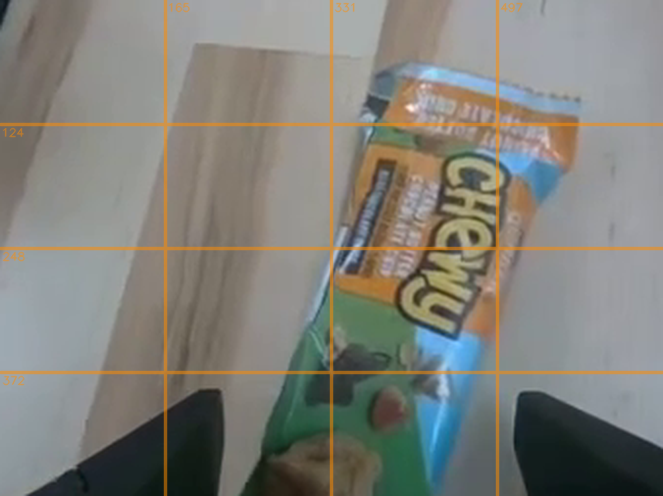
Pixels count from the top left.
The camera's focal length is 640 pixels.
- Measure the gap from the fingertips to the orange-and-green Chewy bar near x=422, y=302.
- about 22 mm
